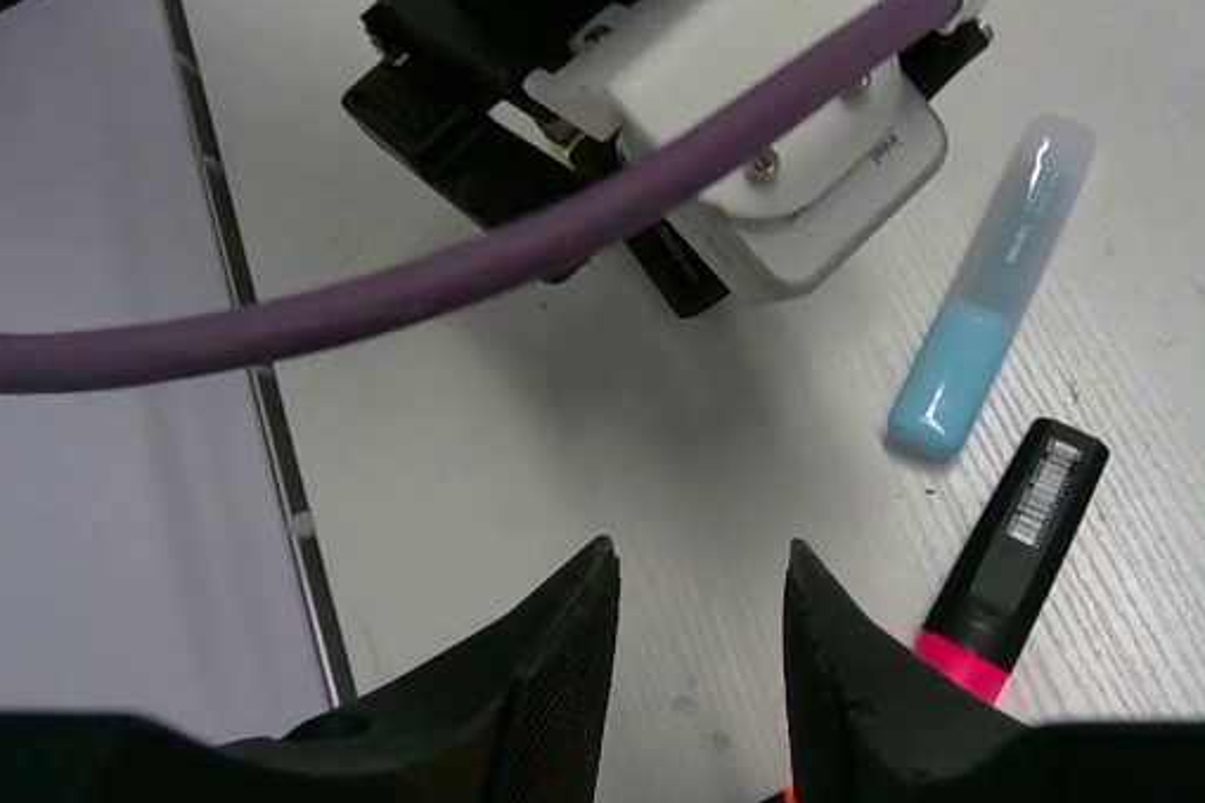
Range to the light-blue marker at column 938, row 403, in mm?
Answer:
About 275 millimeters
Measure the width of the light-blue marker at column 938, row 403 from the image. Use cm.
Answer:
About 2.3 centimeters
